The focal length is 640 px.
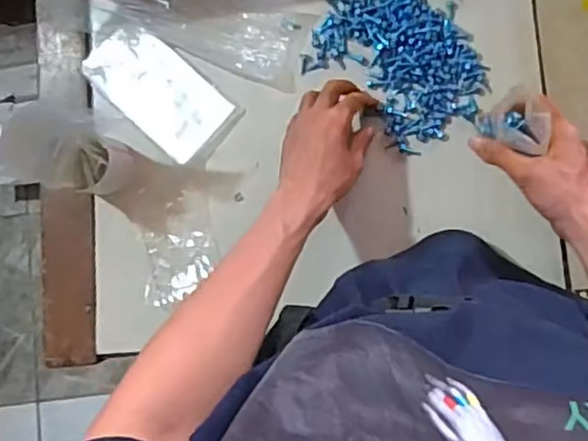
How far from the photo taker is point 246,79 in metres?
0.663

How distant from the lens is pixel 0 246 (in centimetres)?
157.3

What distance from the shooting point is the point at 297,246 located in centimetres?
52.1

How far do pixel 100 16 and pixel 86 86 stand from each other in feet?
0.250

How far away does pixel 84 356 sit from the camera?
28.01 inches

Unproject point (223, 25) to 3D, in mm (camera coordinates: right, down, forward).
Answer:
(-73, -205, 667)

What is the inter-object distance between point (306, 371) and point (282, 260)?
0.702 ft

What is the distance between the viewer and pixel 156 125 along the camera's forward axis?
67.9cm

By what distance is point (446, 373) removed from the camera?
1.040ft

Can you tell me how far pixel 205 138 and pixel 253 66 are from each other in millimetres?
90

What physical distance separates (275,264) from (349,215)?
0.585 feet

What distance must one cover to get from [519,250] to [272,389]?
0.410m

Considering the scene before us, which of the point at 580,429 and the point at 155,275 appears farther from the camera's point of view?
the point at 155,275

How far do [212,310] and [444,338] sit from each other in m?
0.171

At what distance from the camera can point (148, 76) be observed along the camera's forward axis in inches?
26.64

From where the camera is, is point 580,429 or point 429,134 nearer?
point 580,429

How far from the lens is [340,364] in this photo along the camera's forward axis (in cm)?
30.1

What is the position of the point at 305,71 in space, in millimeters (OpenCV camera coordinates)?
(14, -156, 659)

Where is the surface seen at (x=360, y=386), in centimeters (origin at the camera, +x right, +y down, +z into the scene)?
(3.1, 7.3, 29.5)

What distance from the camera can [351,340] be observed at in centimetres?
31.4
